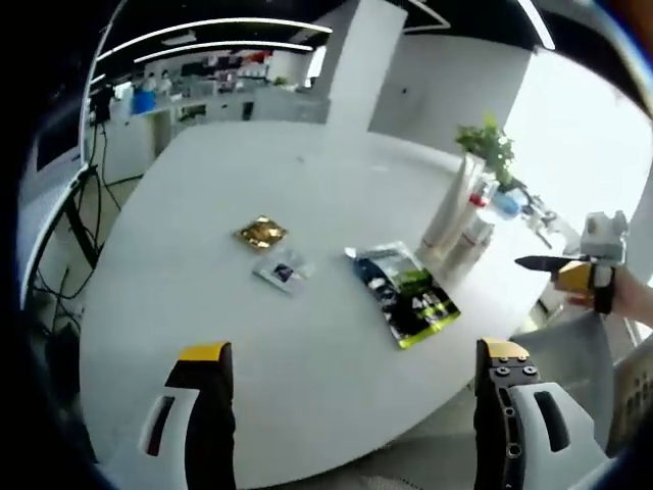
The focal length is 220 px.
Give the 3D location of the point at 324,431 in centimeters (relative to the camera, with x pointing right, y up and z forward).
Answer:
(-1.9, -15.4, 13.7)

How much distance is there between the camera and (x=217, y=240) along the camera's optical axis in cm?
26.4

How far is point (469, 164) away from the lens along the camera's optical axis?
0.760ft

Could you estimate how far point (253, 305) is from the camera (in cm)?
21.3

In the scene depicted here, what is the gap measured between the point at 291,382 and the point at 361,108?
3052 mm

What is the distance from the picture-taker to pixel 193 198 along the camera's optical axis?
315 millimetres

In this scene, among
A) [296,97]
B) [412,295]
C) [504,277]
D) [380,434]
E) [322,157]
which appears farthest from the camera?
[296,97]

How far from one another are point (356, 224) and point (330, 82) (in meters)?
2.621

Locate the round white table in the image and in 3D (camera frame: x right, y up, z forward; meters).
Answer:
(306, 194), at (-0.077, 0.110, 0.406)

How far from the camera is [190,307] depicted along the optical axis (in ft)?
0.604

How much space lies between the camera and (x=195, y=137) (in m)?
0.566

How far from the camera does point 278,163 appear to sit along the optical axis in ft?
1.608

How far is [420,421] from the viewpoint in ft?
0.509

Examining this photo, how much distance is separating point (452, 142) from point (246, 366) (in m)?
2.915

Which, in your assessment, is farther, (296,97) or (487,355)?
(296,97)

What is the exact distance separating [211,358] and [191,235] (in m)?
0.254

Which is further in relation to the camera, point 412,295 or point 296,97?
point 296,97

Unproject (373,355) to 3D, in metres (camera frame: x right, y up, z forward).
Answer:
(0.028, -0.108, 0.205)
